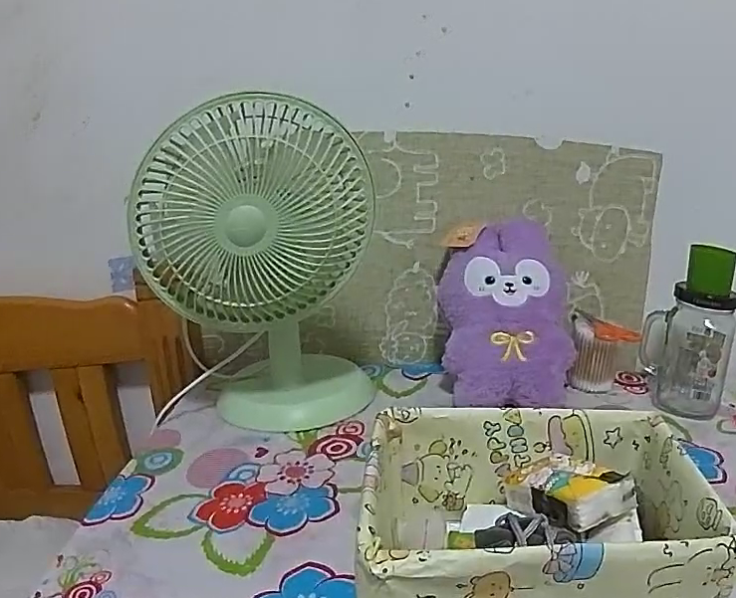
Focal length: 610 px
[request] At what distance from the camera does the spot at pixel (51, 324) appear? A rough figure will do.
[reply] Its depth is about 77 centimetres.
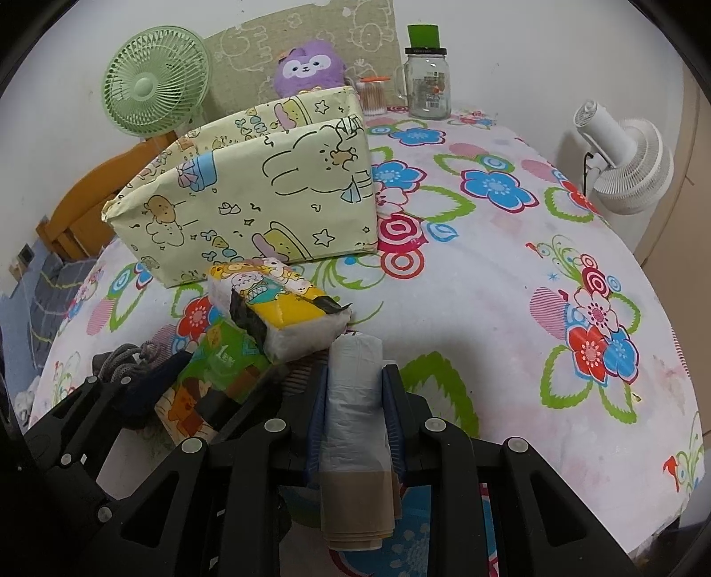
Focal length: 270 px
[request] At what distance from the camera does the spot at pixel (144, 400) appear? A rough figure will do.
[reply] Its depth is about 11 centimetres.
